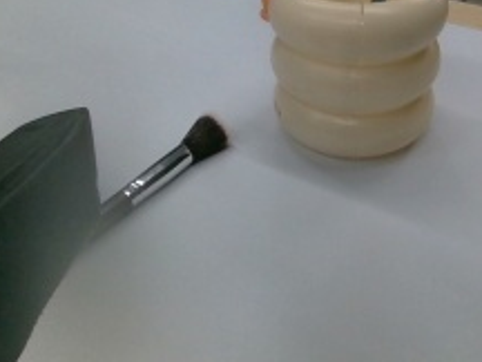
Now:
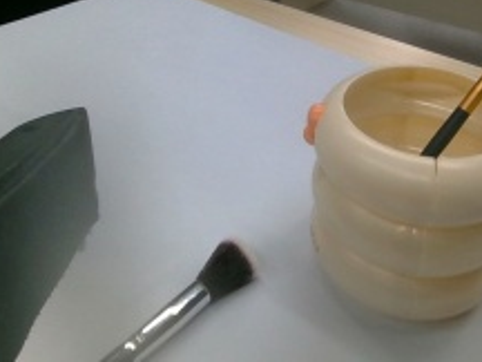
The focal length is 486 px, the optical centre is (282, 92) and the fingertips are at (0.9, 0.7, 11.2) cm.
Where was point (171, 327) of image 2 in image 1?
[161, 178]
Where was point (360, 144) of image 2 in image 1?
[304, 5]
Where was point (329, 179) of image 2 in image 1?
[283, 44]
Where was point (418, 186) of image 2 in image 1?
[350, 27]
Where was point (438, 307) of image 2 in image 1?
[379, 142]
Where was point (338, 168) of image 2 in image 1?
[288, 29]
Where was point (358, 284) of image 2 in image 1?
[313, 134]
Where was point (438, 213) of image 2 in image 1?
[368, 48]
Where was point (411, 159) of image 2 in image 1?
[343, 8]
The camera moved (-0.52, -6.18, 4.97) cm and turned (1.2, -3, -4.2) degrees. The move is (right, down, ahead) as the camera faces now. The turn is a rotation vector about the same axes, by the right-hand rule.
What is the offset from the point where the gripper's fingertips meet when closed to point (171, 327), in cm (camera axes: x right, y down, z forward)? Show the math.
In image 1: (161, 178)
Lens distortion: small
With the camera's turn undone = (161, 178) rotated by (-1.2, 3, 4.2) degrees = (181, 179)
Disparity in y = 179 − 327 = -148 px
Pixels from centre = 179 − 92 = 87 px
Depth = (focal length × move down − pixels from centre × move ahead) / disparity = (486 × (-6.18) − 87 × 4.97) / (-148) = (-3003.48 − 432.39) / (-148) = -3435.87 / (-148) = 23.2 cm
Right of the camera = (x − centre x) × depth / focal length = (171 − 282) × 23.2 / 486 = -5.3 cm
Down from the camera = (y − centre y) × depth / focal length = (327 − 92) × 23.2 / 486 = 11.2 cm
Offset = (right, down, depth) − fingertips = (-5.3, 11.2, 23.2) − (0.9, 0.7, 11.2) = (-6.2, 10.5, 12.0) cm
Between the fingers? no
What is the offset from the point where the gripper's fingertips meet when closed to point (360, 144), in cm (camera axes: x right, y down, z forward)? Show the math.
In image 1: (304, 5)
Lens distortion: small
With the camera's turn undone = (304, 5) rotated by (-1.2, 3, 4.2) degrees = (335, 18)
Disparity in y = 18 − 144 = -126 px
Pixels from centre = 18 − 92 = -74 px
Depth = (focal length × move down − pixels from centre × move ahead) / disparity = (486 × (-6.18) − (-74) × 4.97) / (-126) = (-3003.48 − (-367.78)) / (-126) = -2635.7 / (-126) = 20.9 cm
Right of the camera = (x − centre x) × depth / focal length = (360 − 282) × 20.9 / 486 = 3.4 cm
Down from the camera = (y − centre y) × depth / focal length = (144 − 92) × 20.9 / 486 = 2.2 cm
Offset = (right, down, depth) − fingertips = (3.4, 2.2, 20.9) − (0.9, 0.7, 11.2) = (2.5, 1.5, 9.7) cm
Between the fingers? no
